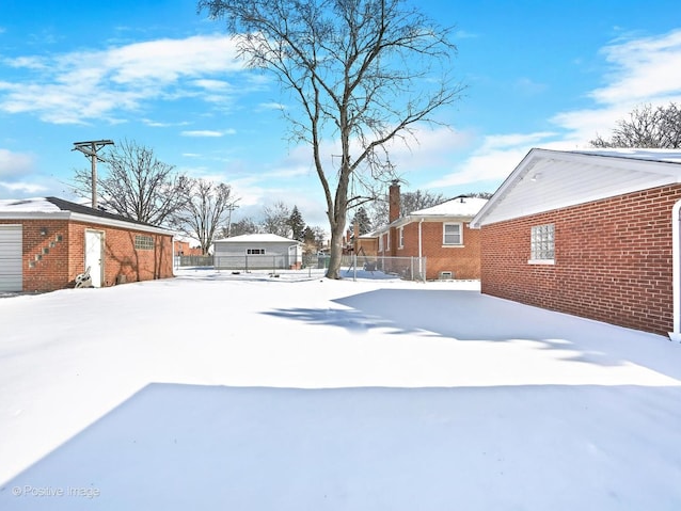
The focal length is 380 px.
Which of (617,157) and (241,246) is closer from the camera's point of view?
(617,157)

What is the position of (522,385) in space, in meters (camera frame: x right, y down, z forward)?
(1.85, 1.33, 3.87)

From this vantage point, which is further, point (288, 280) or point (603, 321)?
point (288, 280)

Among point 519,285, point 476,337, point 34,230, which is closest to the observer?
point 476,337

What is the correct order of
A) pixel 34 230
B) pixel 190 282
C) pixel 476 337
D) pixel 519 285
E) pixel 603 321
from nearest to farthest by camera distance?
pixel 476 337 < pixel 603 321 < pixel 519 285 < pixel 34 230 < pixel 190 282

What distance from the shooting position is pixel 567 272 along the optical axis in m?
8.67

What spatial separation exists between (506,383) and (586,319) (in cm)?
516

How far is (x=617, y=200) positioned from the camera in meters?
7.15

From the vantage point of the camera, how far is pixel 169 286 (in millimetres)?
15776

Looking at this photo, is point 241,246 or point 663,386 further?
point 241,246

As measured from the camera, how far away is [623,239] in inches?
274

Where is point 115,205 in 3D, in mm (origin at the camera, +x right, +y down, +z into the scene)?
(-21008, -4676, 35530)

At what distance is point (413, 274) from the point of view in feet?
63.6

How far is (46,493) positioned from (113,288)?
13.9 m

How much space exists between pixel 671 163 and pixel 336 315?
21.0ft

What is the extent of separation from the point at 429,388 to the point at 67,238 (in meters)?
14.2

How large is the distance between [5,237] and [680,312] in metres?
18.4

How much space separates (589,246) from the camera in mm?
7893

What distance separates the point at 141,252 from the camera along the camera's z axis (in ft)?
60.4

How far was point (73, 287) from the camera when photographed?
13.5 m

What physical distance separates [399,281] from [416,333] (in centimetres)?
1327

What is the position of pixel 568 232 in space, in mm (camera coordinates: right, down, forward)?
(5174, -531, 8644)

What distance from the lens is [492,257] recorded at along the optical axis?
506 inches
